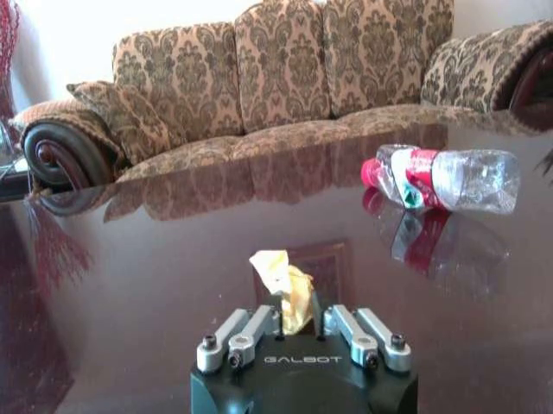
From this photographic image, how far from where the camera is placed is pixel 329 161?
62.2 centimetres

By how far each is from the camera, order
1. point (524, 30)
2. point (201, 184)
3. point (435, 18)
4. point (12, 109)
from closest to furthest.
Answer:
point (201, 184), point (524, 30), point (435, 18), point (12, 109)

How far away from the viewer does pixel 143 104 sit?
142.5cm

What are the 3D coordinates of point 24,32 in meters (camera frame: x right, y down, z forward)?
(-1.677, -0.885, 1.834)

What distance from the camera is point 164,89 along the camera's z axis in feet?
5.294

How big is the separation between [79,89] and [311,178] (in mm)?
1227

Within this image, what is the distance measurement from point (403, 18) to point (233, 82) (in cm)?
99.0

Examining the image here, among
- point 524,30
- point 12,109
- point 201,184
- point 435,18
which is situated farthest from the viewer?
point 12,109

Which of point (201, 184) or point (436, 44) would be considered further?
point (436, 44)

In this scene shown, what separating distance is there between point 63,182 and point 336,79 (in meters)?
1.399

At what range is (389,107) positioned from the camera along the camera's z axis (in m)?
1.459

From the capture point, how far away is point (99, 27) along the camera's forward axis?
72.10 inches

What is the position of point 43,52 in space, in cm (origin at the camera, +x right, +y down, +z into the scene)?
(-158.3, -80.3, 186.4)

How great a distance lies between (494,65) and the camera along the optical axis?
112.3 centimetres

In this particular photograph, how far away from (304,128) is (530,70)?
88.5cm

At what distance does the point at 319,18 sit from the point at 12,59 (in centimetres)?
196.0

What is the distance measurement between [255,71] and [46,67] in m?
1.473

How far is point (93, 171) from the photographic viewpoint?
1.176 meters

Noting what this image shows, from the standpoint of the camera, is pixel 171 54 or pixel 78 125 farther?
pixel 171 54

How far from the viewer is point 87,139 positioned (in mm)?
1168

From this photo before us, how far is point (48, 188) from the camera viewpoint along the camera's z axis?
1.213 metres

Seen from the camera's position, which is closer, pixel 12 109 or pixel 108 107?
pixel 108 107

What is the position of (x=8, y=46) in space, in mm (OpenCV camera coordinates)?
(-1720, -787, 1770)
